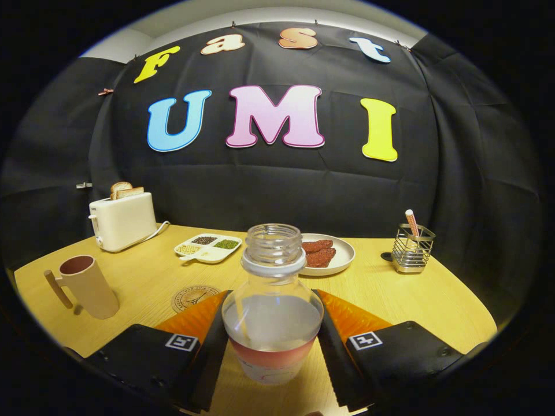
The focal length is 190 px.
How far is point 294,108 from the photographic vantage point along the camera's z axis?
0.593 metres

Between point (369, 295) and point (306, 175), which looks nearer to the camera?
point (369, 295)

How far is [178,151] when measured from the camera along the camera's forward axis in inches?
25.80

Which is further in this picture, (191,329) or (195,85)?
(195,85)

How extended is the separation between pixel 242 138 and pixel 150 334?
67.3 centimetres

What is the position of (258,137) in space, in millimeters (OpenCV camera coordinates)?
(-65, -286, 621)

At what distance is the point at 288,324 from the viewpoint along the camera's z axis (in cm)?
8.5

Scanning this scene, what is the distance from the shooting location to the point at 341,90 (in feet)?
1.875

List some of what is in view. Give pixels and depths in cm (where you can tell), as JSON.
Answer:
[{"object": "cream toaster", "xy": [124, 221], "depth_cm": 41.5}, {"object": "wire holder", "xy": [412, 249]}, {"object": "round coaster", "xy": [192, 297], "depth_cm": 23.7}, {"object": "white plate", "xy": [343, 255], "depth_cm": 42.7}, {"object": "beige cup", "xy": [87, 286]}, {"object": "white divided tray", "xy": [207, 247], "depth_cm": 44.7}]

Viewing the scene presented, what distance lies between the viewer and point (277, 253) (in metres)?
0.090

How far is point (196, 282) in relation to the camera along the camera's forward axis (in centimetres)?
28.6

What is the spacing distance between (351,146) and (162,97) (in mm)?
877

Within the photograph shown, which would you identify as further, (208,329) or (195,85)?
(195,85)

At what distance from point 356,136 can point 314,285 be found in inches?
22.94

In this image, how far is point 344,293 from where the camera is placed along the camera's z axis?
0.294 metres

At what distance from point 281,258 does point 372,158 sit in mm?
664

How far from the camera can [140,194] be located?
0.496 metres

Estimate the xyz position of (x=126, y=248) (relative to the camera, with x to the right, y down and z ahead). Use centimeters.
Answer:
(-45.5, 13.3, 42.4)
